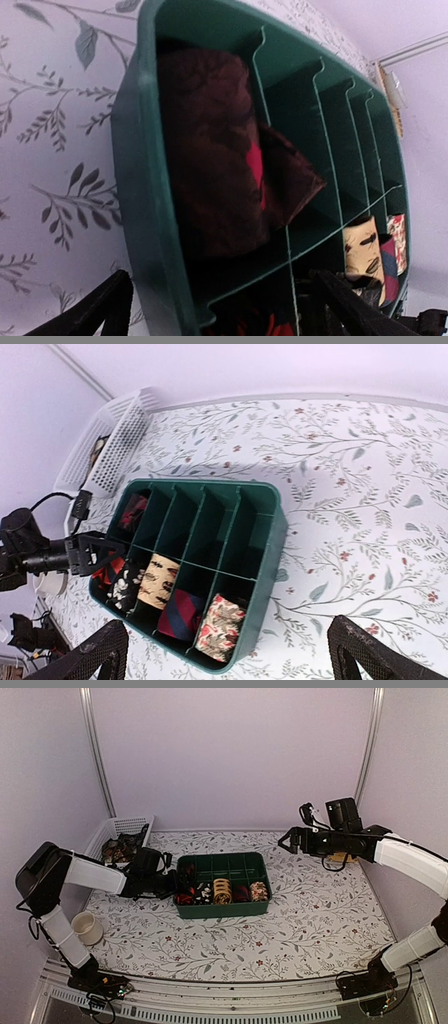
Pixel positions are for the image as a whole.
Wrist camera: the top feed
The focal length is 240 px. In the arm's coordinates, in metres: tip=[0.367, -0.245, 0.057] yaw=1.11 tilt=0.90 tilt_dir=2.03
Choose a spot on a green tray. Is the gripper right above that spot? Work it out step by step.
Green tray: at (143, 210)
Spot straight below the gripper: (169, 265)
Offset right in the picture ≈ -0.034 m
Offset up in the picture ≈ 0.031 m
Picture right, in the arm's axes = (cos(yaw), sin(yaw)) = (cos(1.11), sin(1.11)) = (0.445, 0.896)
Picture up, in the arm's axes = (-sin(yaw), cos(yaw)) = (-0.896, 0.445)
Move = offset right · picture right + offset up · picture up = -0.034 · (0.445, 0.896) + 0.031 · (-0.896, 0.445) = (-0.043, -0.017) m
New position = tip + move = (0.367, -0.245) + (-0.043, -0.017) = (0.324, -0.262) m
Length of the move = √((-0.043)² + (-0.017)²) = 0.046 m
Lined up (within 0.02 m)? 0.046 ≥ 0.02, so no
